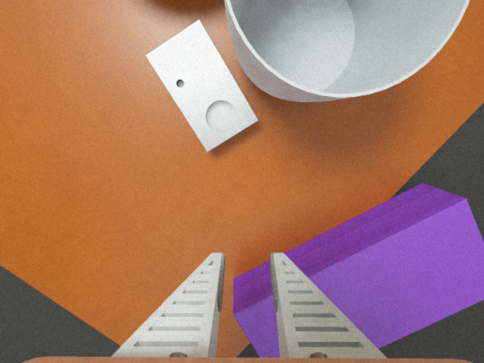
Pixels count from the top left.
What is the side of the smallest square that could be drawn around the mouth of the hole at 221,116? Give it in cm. 2.0
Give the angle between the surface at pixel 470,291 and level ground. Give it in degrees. 0
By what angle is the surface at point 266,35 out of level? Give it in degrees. 0
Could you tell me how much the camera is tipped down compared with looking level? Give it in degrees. 78
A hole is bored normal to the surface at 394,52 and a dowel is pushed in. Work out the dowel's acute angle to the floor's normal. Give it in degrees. 88
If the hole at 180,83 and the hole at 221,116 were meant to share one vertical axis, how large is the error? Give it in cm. 3.3
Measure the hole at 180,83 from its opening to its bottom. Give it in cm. 0.8
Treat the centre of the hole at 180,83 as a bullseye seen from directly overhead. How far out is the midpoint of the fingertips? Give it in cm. 9.2
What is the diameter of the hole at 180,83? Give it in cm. 0.5
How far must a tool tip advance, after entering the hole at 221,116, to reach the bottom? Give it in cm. 0.6
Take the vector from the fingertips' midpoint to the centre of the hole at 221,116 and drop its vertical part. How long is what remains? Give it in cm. 6.4
